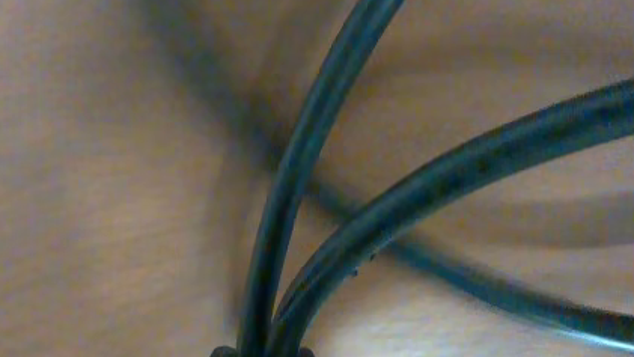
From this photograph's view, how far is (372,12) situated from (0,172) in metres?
0.10

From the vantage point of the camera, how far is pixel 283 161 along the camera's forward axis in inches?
3.77

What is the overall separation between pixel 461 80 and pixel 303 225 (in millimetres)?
39

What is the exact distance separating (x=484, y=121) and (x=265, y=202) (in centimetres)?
4.3

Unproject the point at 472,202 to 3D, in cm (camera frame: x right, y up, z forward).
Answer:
(2.7, -0.4, 9.0)

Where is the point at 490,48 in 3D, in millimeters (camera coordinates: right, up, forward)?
(28, 21, 85)

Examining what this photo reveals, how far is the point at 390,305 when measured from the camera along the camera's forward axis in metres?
0.10

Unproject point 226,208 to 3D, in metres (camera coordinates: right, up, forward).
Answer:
(-0.019, -0.006, 0.102)

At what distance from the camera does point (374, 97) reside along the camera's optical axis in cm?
9.1

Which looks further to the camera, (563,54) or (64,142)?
(64,142)

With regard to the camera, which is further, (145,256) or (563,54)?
(145,256)

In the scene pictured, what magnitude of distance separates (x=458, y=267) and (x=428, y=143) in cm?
2.4

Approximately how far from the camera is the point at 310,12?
0.09m

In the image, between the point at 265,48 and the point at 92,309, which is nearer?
the point at 265,48

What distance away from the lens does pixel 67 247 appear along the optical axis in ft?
0.37

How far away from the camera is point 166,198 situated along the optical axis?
0.342 feet

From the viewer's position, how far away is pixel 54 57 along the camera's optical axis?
0.10m

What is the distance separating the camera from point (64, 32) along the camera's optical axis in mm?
102

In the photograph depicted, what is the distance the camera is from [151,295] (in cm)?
11.0

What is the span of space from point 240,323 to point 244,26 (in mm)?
60

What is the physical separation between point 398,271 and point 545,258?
26mm
